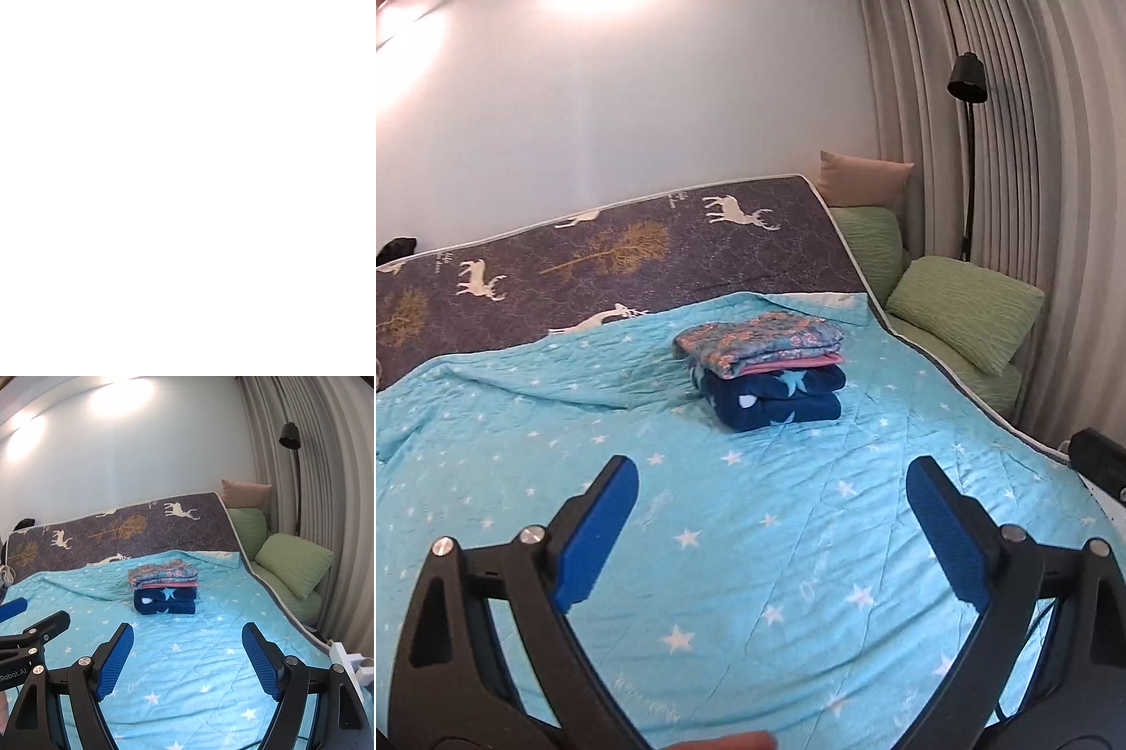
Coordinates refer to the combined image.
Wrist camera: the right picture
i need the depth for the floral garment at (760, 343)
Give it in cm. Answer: 49.6
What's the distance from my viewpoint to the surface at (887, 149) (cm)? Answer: 131.3
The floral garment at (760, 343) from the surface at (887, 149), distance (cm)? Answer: 142.9
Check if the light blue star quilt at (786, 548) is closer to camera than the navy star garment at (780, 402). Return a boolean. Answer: True
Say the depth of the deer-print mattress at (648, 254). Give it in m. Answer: 1.057
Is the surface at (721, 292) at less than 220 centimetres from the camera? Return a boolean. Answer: True
